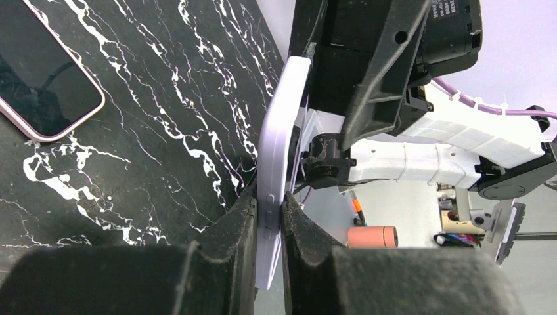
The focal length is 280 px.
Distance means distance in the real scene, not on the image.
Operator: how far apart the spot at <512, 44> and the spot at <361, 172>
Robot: Roughly 41.2 cm in a straight line.
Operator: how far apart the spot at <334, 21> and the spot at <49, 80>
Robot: Roughly 23.9 cm in a straight line.
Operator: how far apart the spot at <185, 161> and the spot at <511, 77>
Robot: Roughly 66.6 cm in a straight line.
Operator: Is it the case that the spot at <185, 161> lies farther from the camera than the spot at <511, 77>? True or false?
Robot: false
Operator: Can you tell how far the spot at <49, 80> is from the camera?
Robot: I'd say 23.8 cm.
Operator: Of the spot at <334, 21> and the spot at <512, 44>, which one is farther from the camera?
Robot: The spot at <512, 44> is farther.
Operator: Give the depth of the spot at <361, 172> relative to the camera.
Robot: Maybe 46.2 cm.
